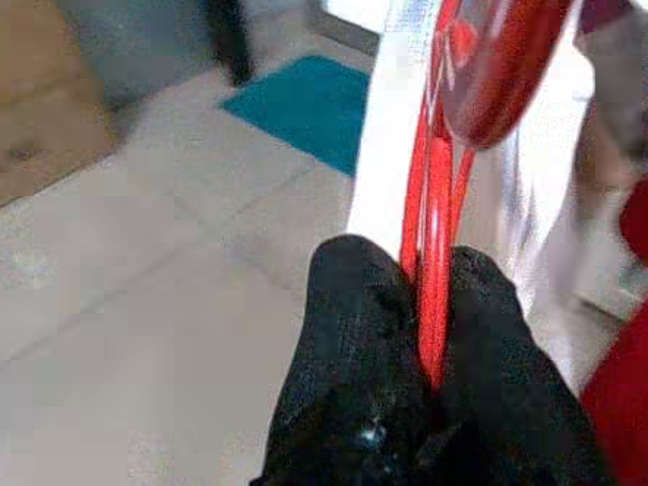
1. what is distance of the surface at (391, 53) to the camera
Approximately 12.1cm.
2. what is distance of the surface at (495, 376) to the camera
Approximately 6.4cm.
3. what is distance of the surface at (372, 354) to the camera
Approximately 6.6cm.
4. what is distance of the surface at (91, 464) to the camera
Approximately 89.4cm.
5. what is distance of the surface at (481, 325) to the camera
Approximately 7.0cm.
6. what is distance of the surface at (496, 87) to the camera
Approximately 6.5cm.
